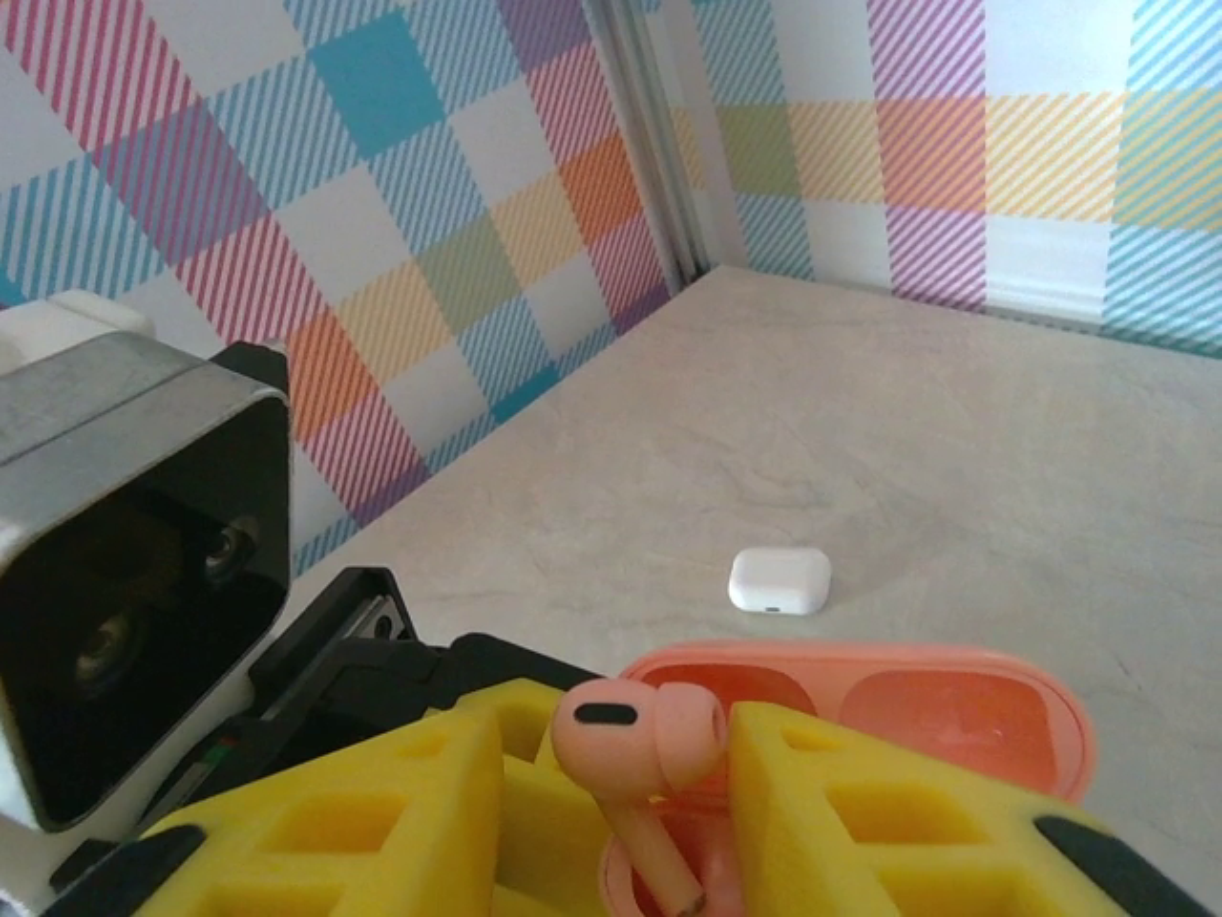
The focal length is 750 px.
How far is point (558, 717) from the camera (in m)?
0.093
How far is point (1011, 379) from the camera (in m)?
0.538
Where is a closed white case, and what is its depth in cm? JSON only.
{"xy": [781, 579], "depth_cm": 44.4}
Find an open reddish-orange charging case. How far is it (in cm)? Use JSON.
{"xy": [921, 711], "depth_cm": 9.6}
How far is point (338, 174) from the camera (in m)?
0.608
